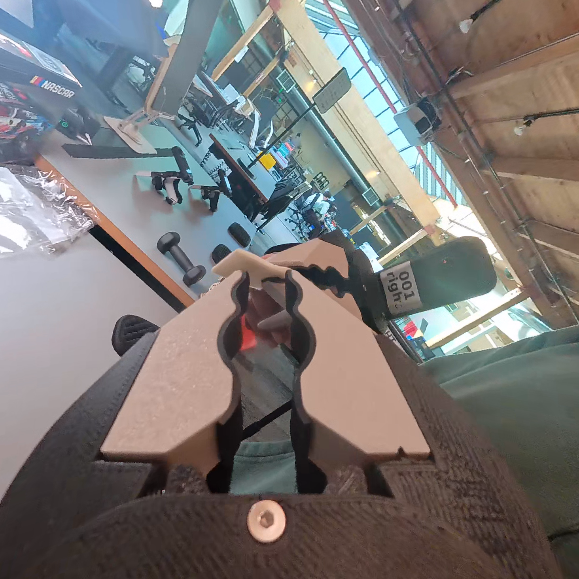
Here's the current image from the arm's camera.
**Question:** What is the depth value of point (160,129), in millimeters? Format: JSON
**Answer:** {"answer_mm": 1693}

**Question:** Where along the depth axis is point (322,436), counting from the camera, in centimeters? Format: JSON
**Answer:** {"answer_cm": 6.8}

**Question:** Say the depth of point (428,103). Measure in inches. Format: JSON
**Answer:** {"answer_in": 175.5}

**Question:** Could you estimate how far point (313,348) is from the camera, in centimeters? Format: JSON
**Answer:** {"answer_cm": 9.1}

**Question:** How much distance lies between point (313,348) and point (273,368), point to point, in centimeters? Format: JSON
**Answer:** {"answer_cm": 279.4}

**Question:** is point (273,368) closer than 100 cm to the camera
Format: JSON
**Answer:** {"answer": false}

